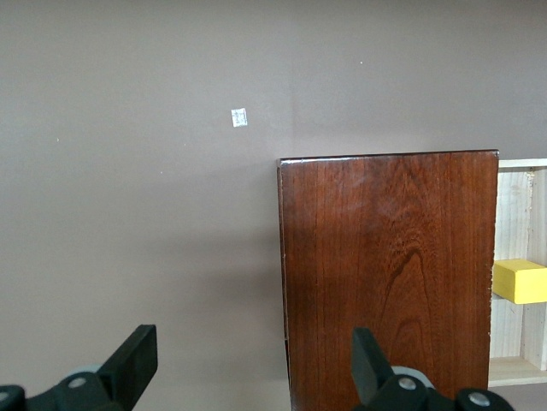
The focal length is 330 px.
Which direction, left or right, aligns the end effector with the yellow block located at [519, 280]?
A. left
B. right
B
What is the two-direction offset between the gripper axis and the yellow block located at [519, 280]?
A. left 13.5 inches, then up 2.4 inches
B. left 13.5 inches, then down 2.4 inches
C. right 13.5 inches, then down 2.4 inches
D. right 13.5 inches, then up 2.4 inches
C
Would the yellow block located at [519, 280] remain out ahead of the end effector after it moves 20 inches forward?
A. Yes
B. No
B
